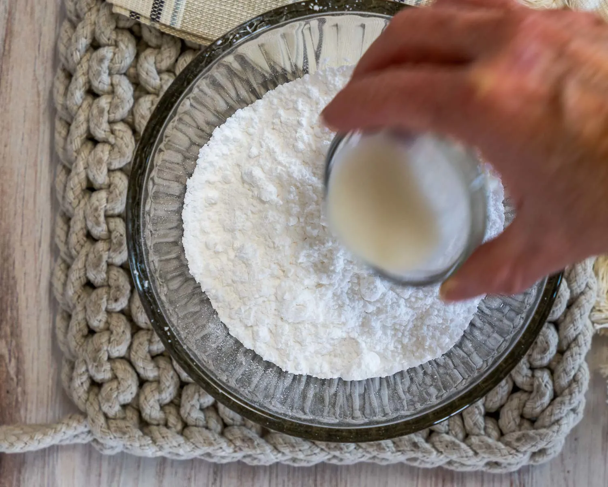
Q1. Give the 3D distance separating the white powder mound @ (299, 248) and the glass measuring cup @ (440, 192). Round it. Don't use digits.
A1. Six centimetres

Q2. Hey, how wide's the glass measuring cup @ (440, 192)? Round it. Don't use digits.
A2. Six centimetres

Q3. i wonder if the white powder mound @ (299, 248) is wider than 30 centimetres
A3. No

